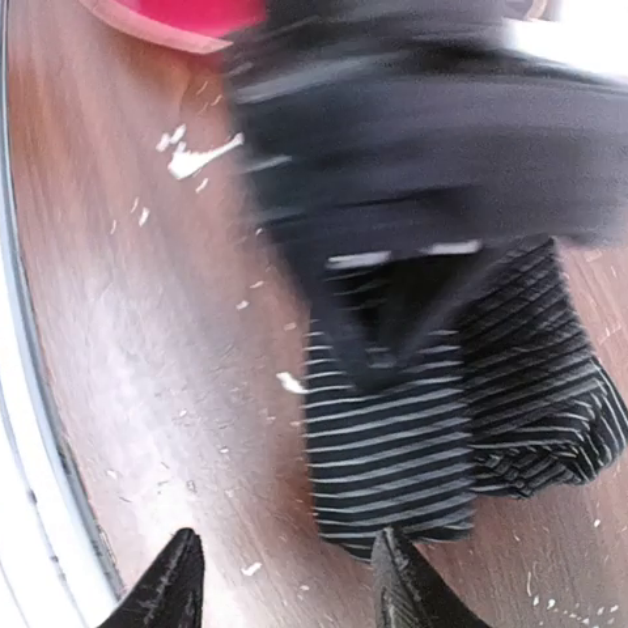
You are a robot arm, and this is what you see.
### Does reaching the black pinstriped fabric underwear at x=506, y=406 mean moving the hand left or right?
right

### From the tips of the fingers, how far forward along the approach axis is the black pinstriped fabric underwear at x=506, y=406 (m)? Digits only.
0.050

